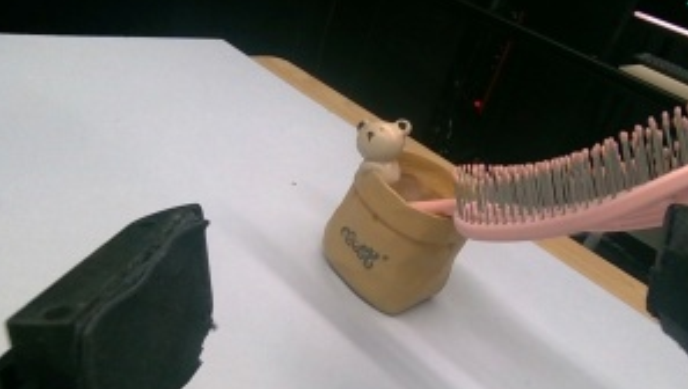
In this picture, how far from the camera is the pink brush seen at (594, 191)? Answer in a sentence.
The estimated depth of the pink brush seen at (594, 191) from the camera is 19.2 cm.

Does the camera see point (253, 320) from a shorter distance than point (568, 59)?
Yep

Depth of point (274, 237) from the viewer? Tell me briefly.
The depth at point (274, 237) is 34.2 cm.

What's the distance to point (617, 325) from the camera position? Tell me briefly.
Looking through the camera, point (617, 325) is about 36.3 cm away.

